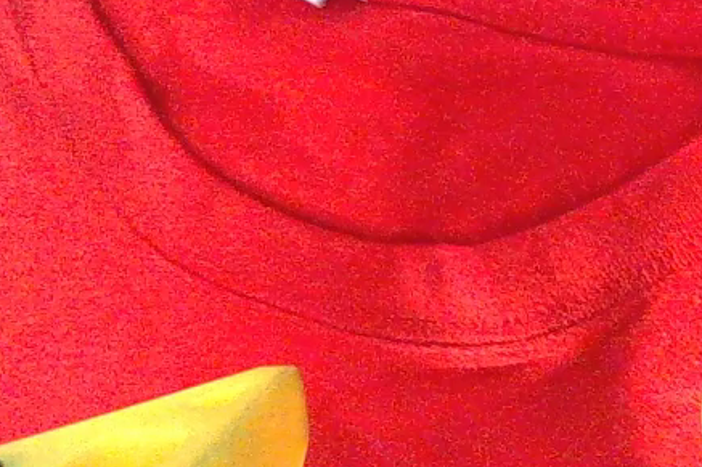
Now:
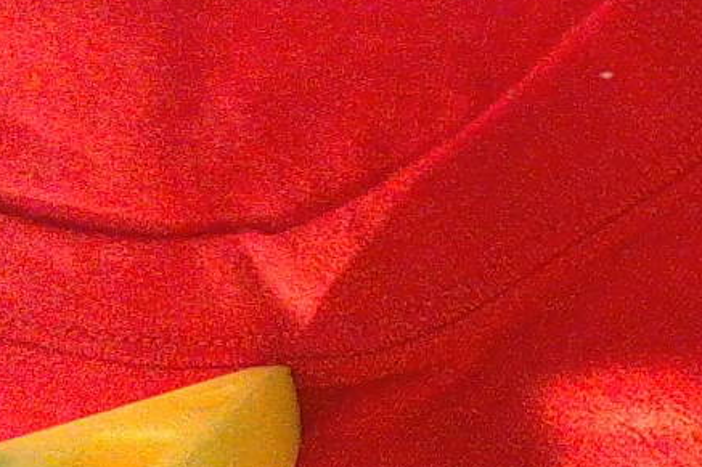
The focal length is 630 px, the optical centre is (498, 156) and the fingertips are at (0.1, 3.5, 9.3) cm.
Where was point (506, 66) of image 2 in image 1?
[653, 151]
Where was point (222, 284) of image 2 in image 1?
[414, 279]
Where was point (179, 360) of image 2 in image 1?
[372, 329]
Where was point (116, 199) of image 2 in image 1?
[360, 208]
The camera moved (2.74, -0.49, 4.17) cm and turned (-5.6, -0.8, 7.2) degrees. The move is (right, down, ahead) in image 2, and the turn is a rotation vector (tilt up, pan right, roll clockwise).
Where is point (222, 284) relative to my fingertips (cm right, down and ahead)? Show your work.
Same point in image 1: (414, 279)
Lens distortion: small
Corrected for the turn = (414, 279) rotated by (5.6, 0.8, -7.2) degrees = (436, 225)
Disparity in x = 436 − 222 = 214 px
Pixels from centre = 436 − 498 = -62 px
Depth = (focal length × move right − pixels from centre × move ahead) ÷ disparity = (630 × 2.74 − (-62) × 4.17) ÷ 214 = (1726.2 − (-258.54)) ÷ 214 = 1984.74 ÷ 214 = 9.3 cm
Right of the camera = (x − centre x) × depth ÷ focal length = (222 − 498) × 9.3 ÷ 630 = -4.1 cm
Down from the camera = (y − centre y) × depth ÷ focal length = (284 − 156) × 9.3 ÷ 630 = 1.9 cm
Offset = (right, down, depth) − fingertips = (-4.1, 1.9, 9.3) − (0.1, 3.5, 9.3) = (-4.2, -1.6, 0.0) cm
Between the fingers? maybe
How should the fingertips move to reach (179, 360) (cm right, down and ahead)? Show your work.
Same point in image 1: (372, 329)
Lens distortion: small
Corrected for the turn = (372, 329) rotated by (5.6, 0.8, -7.2) degrees = (402, 278)
Disparity in x = 402 − 179 = 223 px
Pixels from centre = 402 − 498 = -96 px
Depth = (focal length × move right − pixels from centre × move ahead) ÷ disparity = (630 × 2.74 − (-96) × 4.17) ÷ 223 = (1726.2 − (-400.32)) ÷ 223 = 2126.52 ÷ 223 = 9.5 cm
Right of the camera = (x − centre x) × depth ÷ focal length = (179 − 498) × 9.5 ÷ 630 = -4.8 cm
Down from the camera = (y − centre y) × depth ÷ focal length = (360 − 156) × 9.5 ÷ 630 = 3.1 cm
Offset = (right, down, depth) − fingertips = (-4.8, 3.1, 9.5) − (0.1, 3.5, 9.3) = (-4.9, -0.4, 0.2) cm
Between the fingers? maybe
